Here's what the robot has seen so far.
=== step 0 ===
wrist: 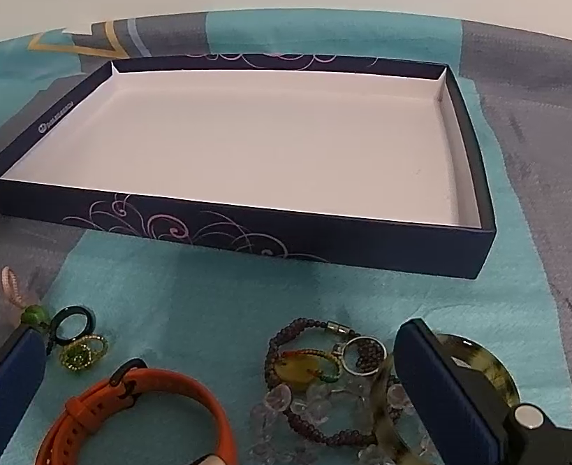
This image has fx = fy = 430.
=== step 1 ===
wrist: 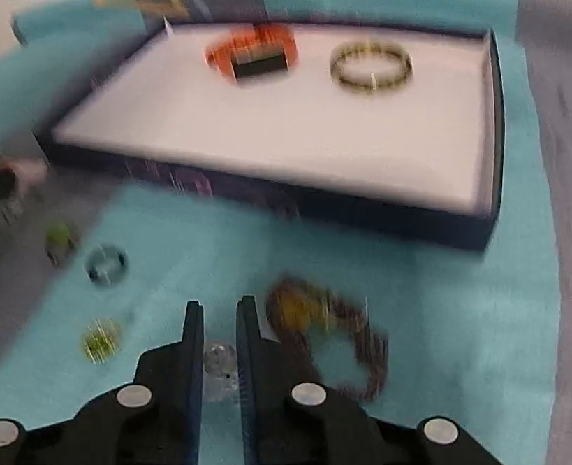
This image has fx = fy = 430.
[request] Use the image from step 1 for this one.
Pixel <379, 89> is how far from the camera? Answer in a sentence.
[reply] Its depth is about 27.7 cm.
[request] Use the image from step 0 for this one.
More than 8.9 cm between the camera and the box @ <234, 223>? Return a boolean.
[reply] True
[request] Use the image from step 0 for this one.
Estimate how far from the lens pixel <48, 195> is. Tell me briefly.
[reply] 21.5 cm.
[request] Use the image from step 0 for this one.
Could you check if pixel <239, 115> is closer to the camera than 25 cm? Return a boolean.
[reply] False
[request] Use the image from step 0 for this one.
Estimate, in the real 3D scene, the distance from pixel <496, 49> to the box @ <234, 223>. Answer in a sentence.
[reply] I'd say 32.5 cm.
